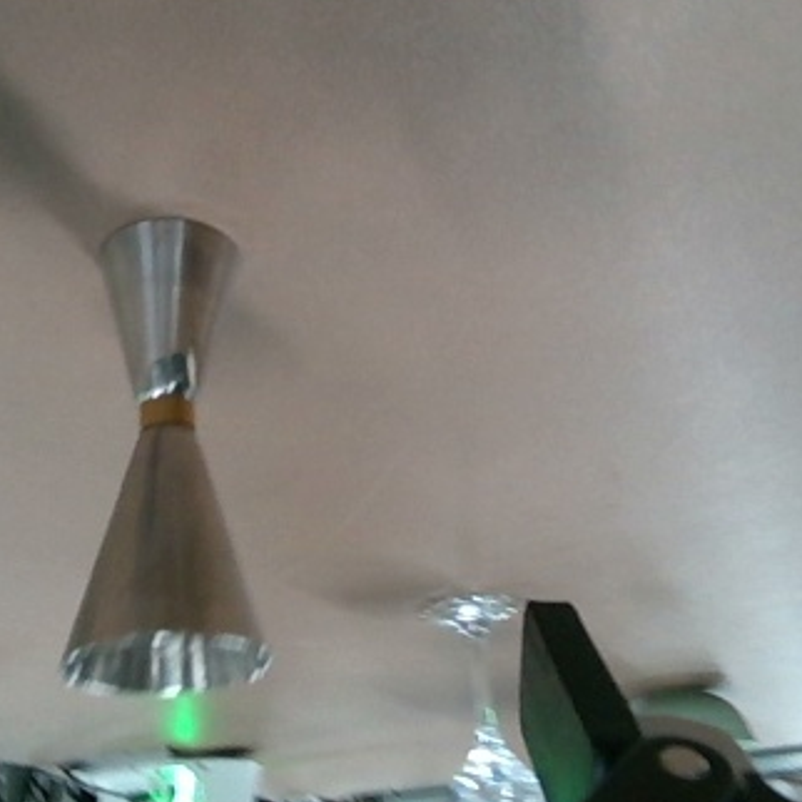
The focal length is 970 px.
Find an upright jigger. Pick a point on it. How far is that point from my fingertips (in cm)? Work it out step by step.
Where the fingertips would meet: pixel (241, 657), depth ≈ 16.4 cm
Upright jigger: pixel (163, 462), depth ≈ 23.8 cm
Ahead = object depth - fingertip depth = 23.8 - 16.4 = 7.4 cm
Right of the fingertips ≈ -2.4 cm
Down from the fingertips ≈ -2.0 cm
Straight-line distance = √(ahead² + right² + down²) = √(7.4² + (-2.4)² + (-2.0)²) = 8.0 cm
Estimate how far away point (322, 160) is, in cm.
24.8
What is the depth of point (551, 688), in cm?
13.1
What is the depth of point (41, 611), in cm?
58.4
